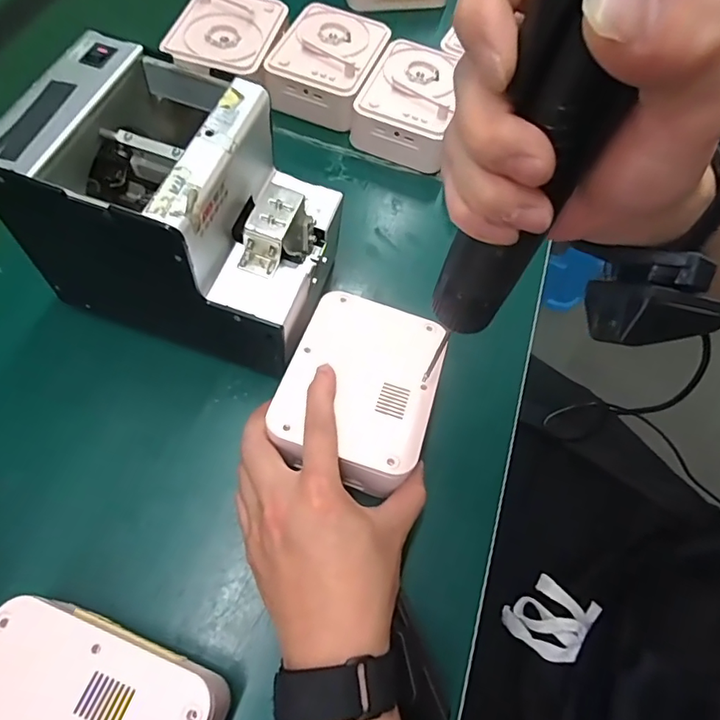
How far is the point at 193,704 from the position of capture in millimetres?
240

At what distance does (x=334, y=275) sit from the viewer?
439 millimetres

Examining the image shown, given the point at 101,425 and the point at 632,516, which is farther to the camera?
the point at 632,516

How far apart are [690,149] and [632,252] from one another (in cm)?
8.6

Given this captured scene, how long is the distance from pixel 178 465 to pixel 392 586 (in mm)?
174

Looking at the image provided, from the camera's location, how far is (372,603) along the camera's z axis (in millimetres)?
254

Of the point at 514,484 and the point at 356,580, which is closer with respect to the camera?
the point at 356,580

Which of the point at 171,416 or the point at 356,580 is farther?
the point at 171,416

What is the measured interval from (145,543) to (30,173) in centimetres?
22.7

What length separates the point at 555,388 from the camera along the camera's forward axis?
537mm

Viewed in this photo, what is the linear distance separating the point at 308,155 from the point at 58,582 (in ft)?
1.331

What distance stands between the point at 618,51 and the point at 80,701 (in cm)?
33.2

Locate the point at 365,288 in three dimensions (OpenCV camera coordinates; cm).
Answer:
(0.4, -6.1, 43.7)

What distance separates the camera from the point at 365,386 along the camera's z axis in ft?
1.089

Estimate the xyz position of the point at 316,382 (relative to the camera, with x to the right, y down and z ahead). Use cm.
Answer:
(-2.8, 1.4, 31.6)

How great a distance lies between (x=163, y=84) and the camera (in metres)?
0.328

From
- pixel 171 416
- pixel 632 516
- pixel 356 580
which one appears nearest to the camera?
pixel 356 580

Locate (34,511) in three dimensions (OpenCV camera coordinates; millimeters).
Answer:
(-211, 99, 325)

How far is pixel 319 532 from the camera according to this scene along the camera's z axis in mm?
264

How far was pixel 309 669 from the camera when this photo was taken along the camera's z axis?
0.248 m

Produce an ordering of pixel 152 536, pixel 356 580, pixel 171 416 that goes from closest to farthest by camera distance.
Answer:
pixel 356 580, pixel 152 536, pixel 171 416

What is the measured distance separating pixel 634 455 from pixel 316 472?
14.62 inches

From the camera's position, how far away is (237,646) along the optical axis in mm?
305
